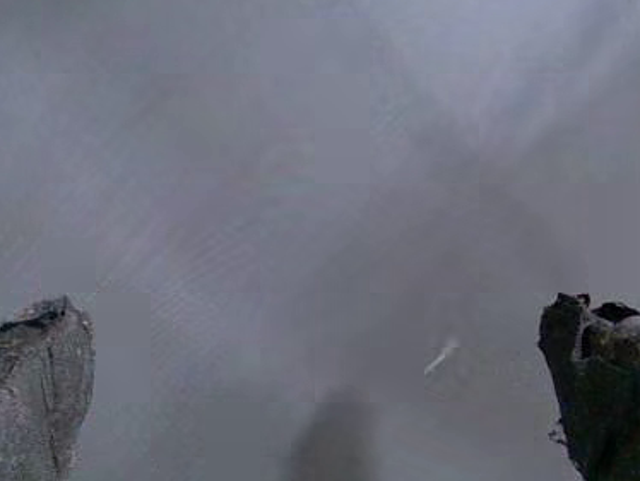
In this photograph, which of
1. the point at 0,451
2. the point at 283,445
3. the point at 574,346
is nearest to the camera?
the point at 0,451

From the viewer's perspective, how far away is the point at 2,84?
0.119 meters

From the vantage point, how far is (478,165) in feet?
0.548

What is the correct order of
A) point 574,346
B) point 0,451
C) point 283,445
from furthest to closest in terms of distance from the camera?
1. point 283,445
2. point 574,346
3. point 0,451

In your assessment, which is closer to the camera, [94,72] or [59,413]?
[59,413]

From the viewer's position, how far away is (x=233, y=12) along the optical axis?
14.5 centimetres

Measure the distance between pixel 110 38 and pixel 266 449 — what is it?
8.3 cm

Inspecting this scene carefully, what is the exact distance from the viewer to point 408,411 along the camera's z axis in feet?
0.459

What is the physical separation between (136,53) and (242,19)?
0.082ft

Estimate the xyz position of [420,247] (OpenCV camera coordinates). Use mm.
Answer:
(21, 2, 152)

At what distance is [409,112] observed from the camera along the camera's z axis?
0.161 meters

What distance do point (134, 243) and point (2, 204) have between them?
0.023m

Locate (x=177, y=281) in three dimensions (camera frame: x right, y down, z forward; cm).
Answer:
(-2.6, 0.8, 12.6)

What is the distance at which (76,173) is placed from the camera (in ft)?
0.402

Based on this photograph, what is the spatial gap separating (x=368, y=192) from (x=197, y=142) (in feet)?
0.125

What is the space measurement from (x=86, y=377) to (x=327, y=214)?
65 mm

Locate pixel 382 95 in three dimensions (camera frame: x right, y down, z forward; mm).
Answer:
(13, -32, 159)

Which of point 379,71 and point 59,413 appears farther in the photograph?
point 379,71

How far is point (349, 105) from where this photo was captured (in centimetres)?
15.4

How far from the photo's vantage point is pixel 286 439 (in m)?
0.129

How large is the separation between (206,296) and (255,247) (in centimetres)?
1.4

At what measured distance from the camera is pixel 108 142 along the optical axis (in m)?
0.127

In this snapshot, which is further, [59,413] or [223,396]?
[223,396]
